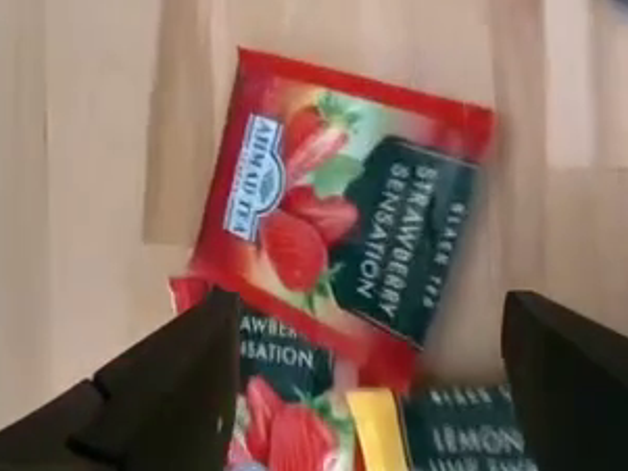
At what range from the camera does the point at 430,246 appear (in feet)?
0.50

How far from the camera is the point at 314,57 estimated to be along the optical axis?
0.559ft

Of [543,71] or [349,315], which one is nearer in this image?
[543,71]

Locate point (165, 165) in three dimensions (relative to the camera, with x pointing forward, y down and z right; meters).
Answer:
(0.205, -0.021, -0.045)

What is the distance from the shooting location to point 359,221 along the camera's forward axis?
16.2 centimetres

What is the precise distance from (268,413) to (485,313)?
0.07 meters

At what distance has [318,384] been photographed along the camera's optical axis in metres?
0.17

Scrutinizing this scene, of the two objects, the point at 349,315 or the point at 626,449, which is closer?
the point at 626,449

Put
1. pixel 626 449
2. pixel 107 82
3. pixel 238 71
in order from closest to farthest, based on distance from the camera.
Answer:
pixel 626 449 < pixel 238 71 < pixel 107 82

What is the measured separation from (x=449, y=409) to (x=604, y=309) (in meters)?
0.04

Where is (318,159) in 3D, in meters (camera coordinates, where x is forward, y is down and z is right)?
(0.169, -0.019, 0.001)

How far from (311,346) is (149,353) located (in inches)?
3.66

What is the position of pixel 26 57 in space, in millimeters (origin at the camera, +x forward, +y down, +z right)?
(246, -66, -106)

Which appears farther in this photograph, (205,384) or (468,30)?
(468,30)

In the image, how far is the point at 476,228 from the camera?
0.15 m

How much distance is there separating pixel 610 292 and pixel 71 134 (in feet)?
0.58

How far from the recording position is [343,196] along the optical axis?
165 millimetres

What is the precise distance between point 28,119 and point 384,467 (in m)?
0.18

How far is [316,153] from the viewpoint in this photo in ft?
0.56

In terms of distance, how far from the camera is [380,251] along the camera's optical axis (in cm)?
15.9

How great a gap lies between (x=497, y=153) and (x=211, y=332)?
3.21 inches

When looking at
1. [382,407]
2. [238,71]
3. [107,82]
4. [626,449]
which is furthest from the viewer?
[107,82]

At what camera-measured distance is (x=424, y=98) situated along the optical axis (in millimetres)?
151
